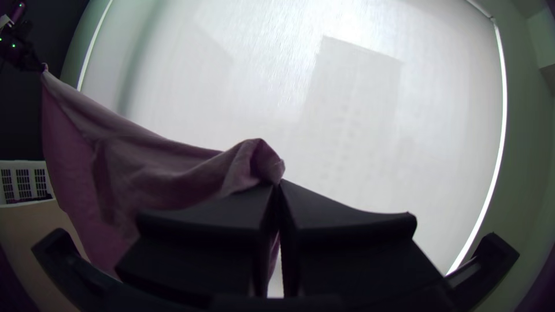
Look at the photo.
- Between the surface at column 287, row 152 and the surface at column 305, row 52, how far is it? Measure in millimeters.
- Approximately 260 mm.
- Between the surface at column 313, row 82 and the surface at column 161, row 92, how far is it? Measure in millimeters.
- Approximately 462 mm.
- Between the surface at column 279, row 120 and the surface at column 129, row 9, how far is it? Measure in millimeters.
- Approximately 869 mm.
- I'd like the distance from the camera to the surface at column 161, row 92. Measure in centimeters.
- Approximately 54.6 cm.
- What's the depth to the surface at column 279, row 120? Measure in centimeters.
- Approximately 49.6 cm.
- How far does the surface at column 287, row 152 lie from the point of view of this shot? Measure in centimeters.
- Approximately 49.4 cm.
